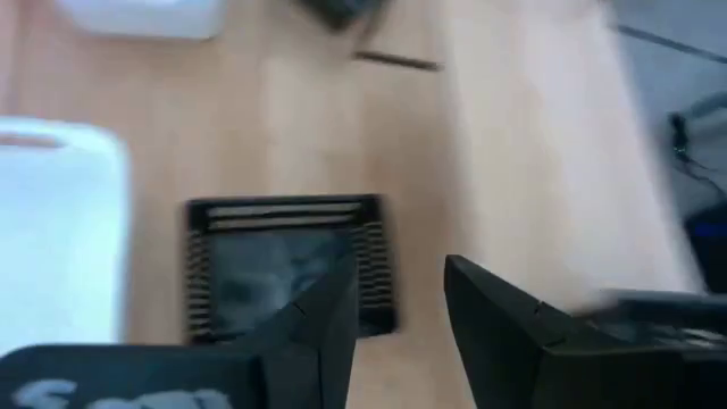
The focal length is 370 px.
### Looking at this frame, should the TCP go left to align with the black basket seen at (347,214)?
yes

### Ignoring left-right and up-down, how far ahead of the fingers along the gripper's axis is the black basket seen at (347,214)?
Around 196 mm forward.

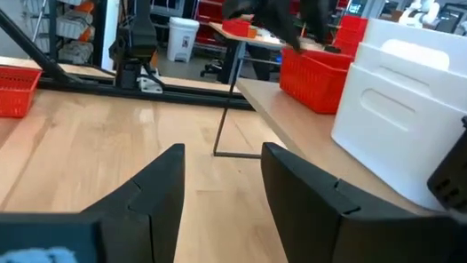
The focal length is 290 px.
### Looking at this frame, should the TCP go left to align with the white basket seen at (398,129)?
no

### Ignoring left-right and up-down, how far ahead of the fingers along the gripper's axis is the black basket seen at (453,181)?
Around 55 mm forward.

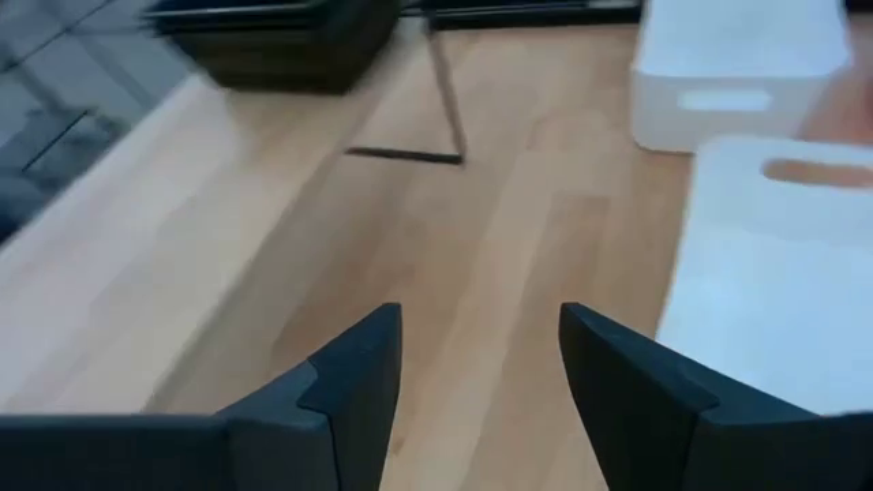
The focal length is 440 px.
### Looking at this frame, should the TCP go left to align with the black basket seen at (298,47)?
yes

### Ignoring left-right and up-down, how far ahead of the fingers along the gripper's axis is the black basket seen at (298,47)?
Around 194 mm forward.

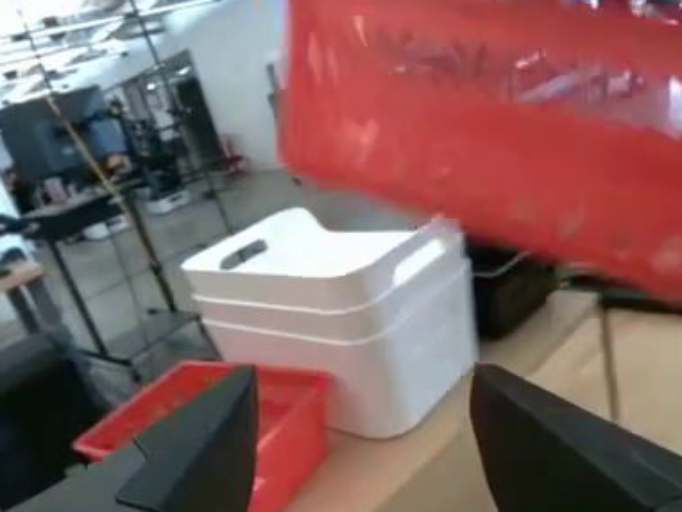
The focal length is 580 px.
### Looking at this frame, should the TCP go left to align with the white basket seen at (398,369)?
no

### Ignoring left-right and up-down, how far ahead of the fingers along the gripper's axis is the white basket seen at (398,369)?
Around 245 mm forward.

